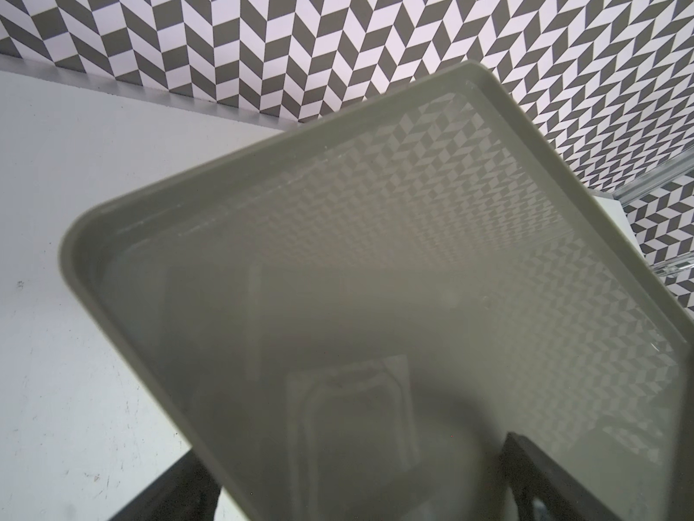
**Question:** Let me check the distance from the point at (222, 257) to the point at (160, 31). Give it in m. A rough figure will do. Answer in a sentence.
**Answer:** Going straight from the point at (222, 257) to the point at (160, 31) covers 0.32 meters.

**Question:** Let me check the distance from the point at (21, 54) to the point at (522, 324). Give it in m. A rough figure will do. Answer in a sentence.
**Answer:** Going straight from the point at (21, 54) to the point at (522, 324) covers 0.47 meters.

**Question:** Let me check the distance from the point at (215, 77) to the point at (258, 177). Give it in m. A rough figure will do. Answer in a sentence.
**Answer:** Going straight from the point at (215, 77) to the point at (258, 177) covers 0.31 meters.

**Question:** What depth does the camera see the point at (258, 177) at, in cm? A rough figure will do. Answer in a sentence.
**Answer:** From where the picture was taken, the point at (258, 177) is about 10 centimeters away.

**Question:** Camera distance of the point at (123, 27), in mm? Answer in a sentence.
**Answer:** The point at (123, 27) has a depth from the camera of 280 millimeters.

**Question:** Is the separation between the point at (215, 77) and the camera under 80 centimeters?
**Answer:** Yes

